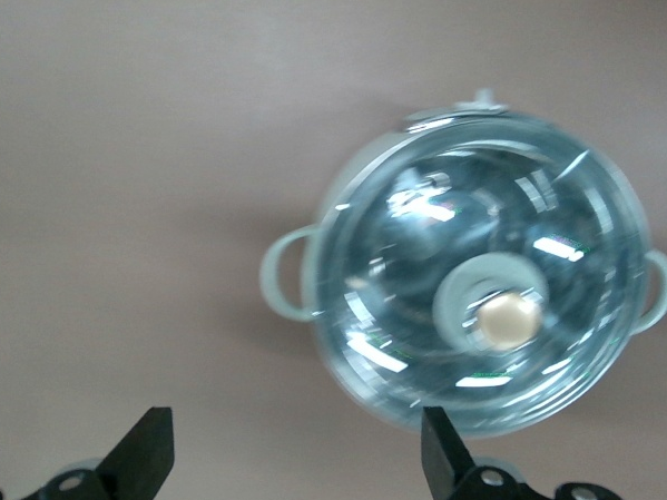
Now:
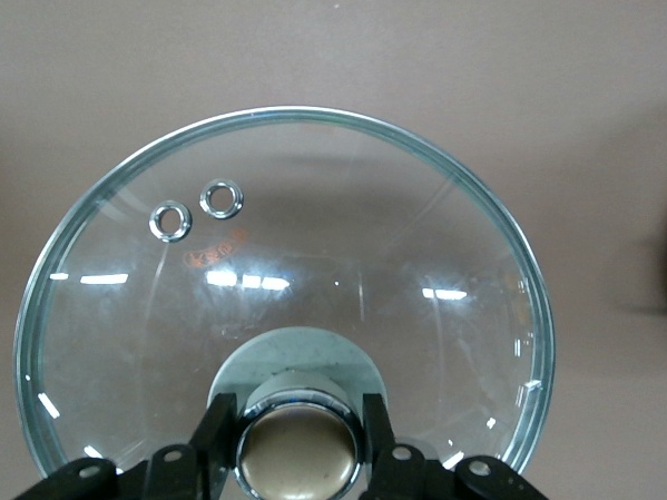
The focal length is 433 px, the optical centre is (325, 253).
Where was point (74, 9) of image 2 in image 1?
out of view
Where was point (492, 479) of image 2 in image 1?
on the gripper
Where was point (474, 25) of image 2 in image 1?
[145, 13]
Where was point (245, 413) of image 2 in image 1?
moved
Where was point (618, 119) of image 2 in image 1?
[269, 120]
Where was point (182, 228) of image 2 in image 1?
out of view
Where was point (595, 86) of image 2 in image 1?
[248, 87]
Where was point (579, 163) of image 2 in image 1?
[236, 151]
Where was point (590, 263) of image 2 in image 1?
[248, 245]
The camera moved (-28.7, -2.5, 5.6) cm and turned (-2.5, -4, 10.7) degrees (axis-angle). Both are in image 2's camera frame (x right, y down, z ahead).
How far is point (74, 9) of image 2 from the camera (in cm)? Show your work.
In image 1: out of view, so can't triangulate
Estimated depth ≈ 32.6 cm
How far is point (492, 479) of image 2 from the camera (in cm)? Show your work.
In image 1: it moves with the camera, so can't triangulate
Estimated depth ≈ 10.2 cm
